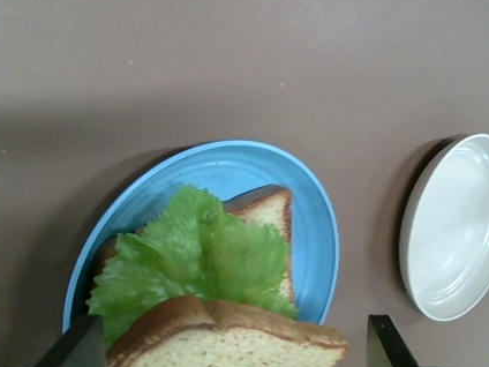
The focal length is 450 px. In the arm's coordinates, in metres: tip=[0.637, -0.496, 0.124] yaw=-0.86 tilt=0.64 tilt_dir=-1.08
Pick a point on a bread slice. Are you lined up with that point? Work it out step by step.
Bread slice: pixel (217, 362)
Where the gripper would land if lowered vertically: (136, 237)
Offset right in the image ~ 0.024 m
Offset up in the image ~ -0.066 m
Image right, in the arm's axes = (cos(yaw), sin(yaw)) = (cos(-0.86), sin(-0.86)) = (0.652, -0.758)
Image up, in the arm's axes = (-sin(yaw), cos(yaw)) = (0.758, 0.652)
Move = offset right * image right + offset up * image up = 0.024 * (0.652, -0.758) + (-0.066) * (0.758, 0.652) = (-0.034, -0.061) m
Target = tip + move = (0.637, -0.496) + (-0.034, -0.061) = (0.603, -0.557) m
Distance to move = sqrt((-0.034)**2 + (-0.061)**2) = 0.070 m
Lined up (within 0.02 m)? 0.070 >= 0.02, so no
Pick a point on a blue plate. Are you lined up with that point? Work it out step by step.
Blue plate: pixel (230, 167)
Where the gripper would land if lowered vertically: (136, 237)
Offset right in the image ~ 0.076 m
Offset up in the image ~ 0.023 m
Image right, in the arm's axes = (cos(yaw), sin(yaw)) = (cos(-0.86), sin(-0.86)) = (0.652, -0.758)
Image up, in the arm's axes = (-sin(yaw), cos(yaw)) = (0.758, 0.652)
Move = offset right * image right + offset up * image up = 0.076 * (0.652, -0.758) + 0.023 * (0.758, 0.652) = (0.067, -0.043) m
Target = tip + move = (0.637, -0.496) + (0.067, -0.043) = (0.704, -0.539) m
Distance to move = sqrt(0.067**2 + (-0.043)**2) = 0.080 m
Lined up (within 0.02 m)? 0.080 >= 0.02, so no
